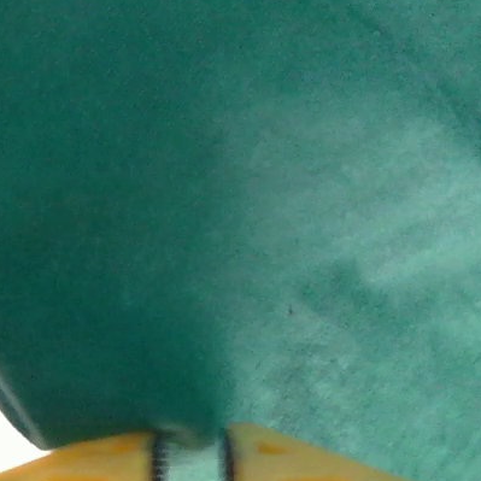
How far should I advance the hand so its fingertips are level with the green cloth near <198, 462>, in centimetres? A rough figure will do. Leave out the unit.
2
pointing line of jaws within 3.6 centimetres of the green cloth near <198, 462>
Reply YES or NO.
YES
